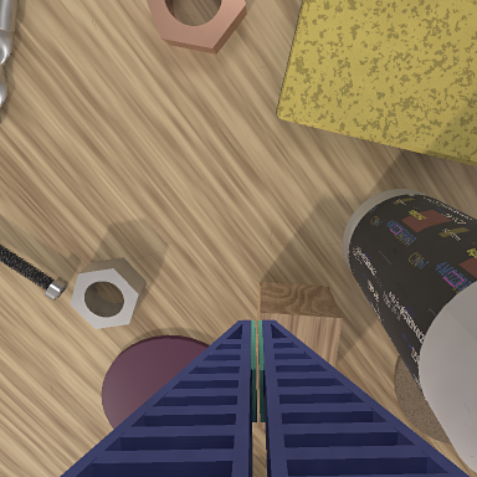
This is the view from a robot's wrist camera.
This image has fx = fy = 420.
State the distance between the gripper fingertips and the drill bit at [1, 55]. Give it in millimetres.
179 millimetres
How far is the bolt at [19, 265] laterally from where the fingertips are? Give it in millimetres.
Left by 125 millimetres
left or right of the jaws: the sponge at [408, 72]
Right
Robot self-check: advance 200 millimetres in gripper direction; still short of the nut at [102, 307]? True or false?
False
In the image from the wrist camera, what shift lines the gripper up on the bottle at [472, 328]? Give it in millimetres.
Right by 52 millimetres and up by 13 millimetres
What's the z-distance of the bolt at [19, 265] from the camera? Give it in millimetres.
222 millimetres
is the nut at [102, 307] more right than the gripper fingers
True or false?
False
